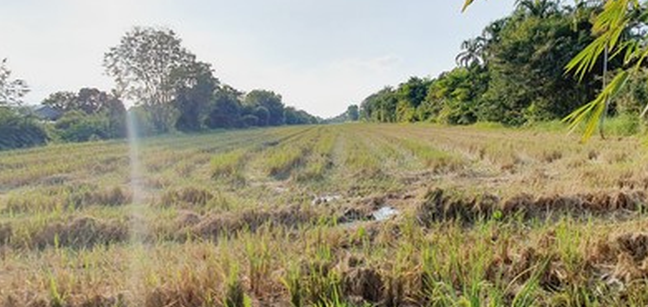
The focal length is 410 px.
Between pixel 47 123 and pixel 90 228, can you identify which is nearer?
pixel 90 228

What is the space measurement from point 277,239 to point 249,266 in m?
0.72

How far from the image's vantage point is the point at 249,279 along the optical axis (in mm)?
3021

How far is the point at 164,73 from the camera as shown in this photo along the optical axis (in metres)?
50.4

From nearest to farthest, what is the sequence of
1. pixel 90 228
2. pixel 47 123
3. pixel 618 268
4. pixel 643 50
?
pixel 643 50, pixel 618 268, pixel 90 228, pixel 47 123

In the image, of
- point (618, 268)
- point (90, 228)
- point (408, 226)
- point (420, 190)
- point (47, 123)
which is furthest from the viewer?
point (47, 123)

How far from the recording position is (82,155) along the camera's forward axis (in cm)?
1946

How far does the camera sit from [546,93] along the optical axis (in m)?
24.3

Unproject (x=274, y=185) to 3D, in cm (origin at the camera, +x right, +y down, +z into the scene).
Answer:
(-105, 71, 887)

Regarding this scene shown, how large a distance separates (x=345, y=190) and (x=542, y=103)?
21352mm

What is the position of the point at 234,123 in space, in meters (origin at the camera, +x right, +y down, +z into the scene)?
(-14.07, -4.52, 66.47)

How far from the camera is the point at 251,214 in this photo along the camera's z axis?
5.23 metres

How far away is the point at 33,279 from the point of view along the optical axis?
3083 millimetres

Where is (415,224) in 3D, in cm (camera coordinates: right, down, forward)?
(100, 78, 436)

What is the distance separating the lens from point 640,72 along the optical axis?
4.24 ft

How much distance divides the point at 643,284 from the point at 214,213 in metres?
4.63

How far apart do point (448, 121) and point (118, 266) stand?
37354 millimetres

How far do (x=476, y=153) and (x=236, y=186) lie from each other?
722 cm

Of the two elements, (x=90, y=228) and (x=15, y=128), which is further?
(x=15, y=128)

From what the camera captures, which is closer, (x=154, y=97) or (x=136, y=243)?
(x=136, y=243)

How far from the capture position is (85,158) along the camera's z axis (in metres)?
17.3

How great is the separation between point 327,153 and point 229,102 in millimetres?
52848

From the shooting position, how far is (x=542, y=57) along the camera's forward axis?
2339 cm
